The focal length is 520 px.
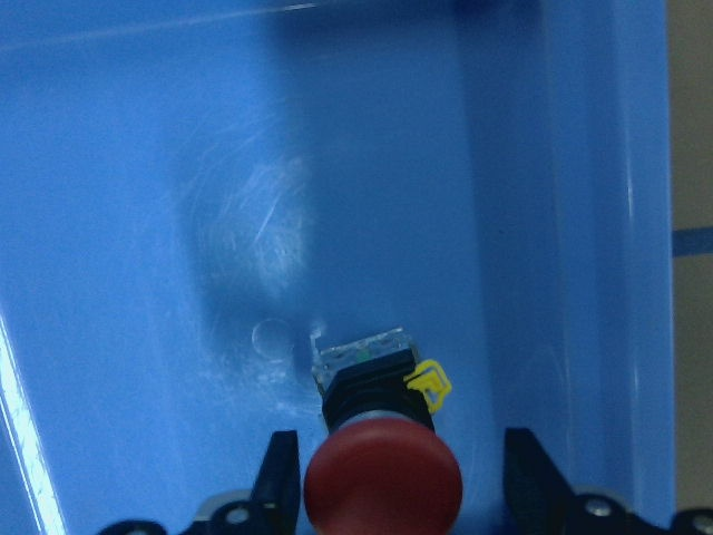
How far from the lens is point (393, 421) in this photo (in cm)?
12.3

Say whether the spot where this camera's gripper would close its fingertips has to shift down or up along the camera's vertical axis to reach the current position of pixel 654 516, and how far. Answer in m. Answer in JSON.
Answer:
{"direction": "down", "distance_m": 0.029}

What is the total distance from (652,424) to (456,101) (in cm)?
12.7

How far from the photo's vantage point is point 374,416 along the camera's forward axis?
0.127 metres

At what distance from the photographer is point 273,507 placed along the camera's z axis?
0.116 metres

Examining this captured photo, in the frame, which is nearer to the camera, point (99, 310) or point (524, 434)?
point (524, 434)

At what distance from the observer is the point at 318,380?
173mm

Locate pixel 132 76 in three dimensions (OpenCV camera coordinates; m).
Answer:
(-0.075, -0.064, 0.170)

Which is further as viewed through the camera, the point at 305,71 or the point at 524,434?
the point at 305,71

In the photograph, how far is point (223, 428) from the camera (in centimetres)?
19.6

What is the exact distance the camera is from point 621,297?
170 mm

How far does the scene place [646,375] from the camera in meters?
0.172

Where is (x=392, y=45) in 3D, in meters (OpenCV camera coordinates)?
(0.011, -0.073, 0.169)

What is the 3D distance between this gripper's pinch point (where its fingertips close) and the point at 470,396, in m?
0.047

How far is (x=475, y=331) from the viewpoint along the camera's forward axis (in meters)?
0.190

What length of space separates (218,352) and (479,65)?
0.136 metres

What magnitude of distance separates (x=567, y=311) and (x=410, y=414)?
8.2cm

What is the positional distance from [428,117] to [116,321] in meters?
0.132

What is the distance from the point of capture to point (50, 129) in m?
0.173

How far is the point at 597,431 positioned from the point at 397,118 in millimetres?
135

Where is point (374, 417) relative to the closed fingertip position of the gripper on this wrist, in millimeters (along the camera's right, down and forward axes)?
(-9, -21, -33)

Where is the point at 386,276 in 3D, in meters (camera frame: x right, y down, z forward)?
(0.010, 0.003, 0.185)

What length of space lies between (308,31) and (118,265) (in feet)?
0.340

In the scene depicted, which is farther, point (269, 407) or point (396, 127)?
point (269, 407)

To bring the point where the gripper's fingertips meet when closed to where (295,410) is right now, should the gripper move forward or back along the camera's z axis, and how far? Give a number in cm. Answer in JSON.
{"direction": "forward", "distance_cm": 3.5}
